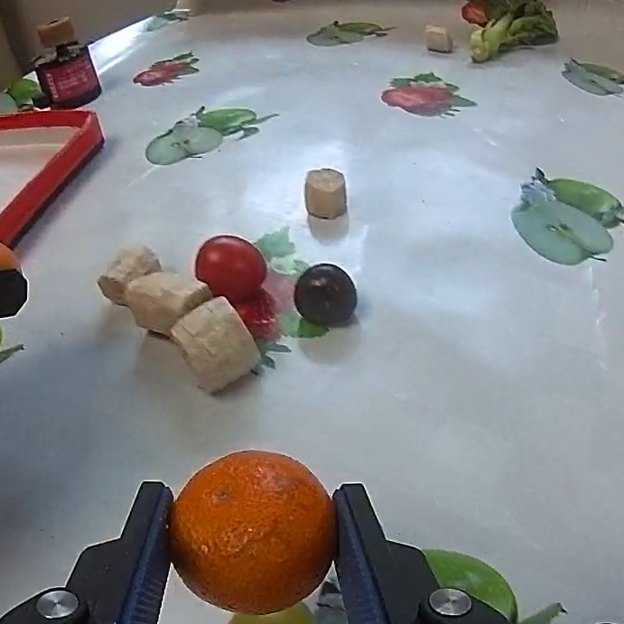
Q1. Seen from the camera, does reaching the dark fruit at pixel 326,298 from its right put the hand between the beige chunk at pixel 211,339 and the dark fruit at pixel 326,298?
A1. no

Q2. If the beige chunk tows the dark fruit at pixel 326,298 behind it, which way is the pair heading in the image, left or right?
A2. left

